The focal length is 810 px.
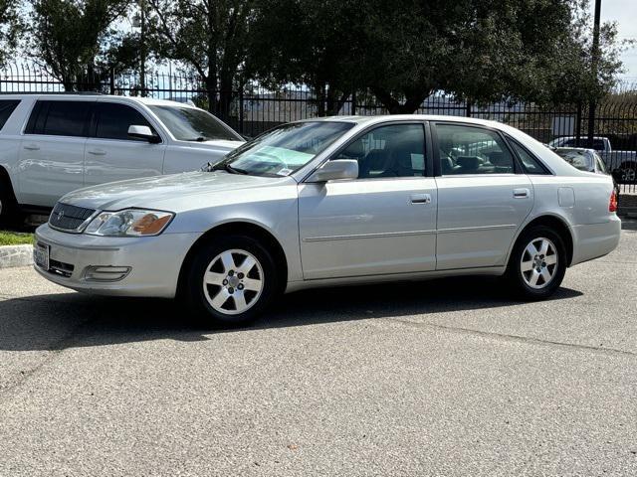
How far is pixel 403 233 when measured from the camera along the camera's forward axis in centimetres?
658

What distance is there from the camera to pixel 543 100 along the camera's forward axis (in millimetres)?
19297

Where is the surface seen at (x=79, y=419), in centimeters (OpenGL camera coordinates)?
(-124, -94, -419)

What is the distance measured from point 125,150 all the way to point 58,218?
422 centimetres

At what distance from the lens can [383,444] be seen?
3.97m

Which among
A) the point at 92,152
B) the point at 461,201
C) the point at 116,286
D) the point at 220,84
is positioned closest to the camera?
the point at 116,286

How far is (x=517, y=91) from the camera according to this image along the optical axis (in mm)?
18672

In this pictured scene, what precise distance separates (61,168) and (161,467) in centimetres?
761

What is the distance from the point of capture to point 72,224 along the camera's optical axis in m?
6.02

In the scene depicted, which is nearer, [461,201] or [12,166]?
[461,201]

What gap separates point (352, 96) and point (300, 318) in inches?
544

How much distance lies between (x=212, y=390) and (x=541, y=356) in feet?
7.72

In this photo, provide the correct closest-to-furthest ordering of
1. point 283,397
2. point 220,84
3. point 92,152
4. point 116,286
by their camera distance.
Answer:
point 283,397
point 116,286
point 92,152
point 220,84

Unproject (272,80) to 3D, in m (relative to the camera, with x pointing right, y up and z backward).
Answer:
(-1.24, 4.21, -21.58)

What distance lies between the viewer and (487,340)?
600 centimetres

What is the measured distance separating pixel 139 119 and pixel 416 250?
16.9 feet

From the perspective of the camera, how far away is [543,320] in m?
6.69

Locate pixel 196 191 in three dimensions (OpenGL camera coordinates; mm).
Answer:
(-913, 354, -6047)

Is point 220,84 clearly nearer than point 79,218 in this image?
No

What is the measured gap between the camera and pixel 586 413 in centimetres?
448

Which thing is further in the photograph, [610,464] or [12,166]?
[12,166]

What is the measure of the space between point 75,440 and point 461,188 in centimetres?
404

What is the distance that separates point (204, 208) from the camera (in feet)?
19.3
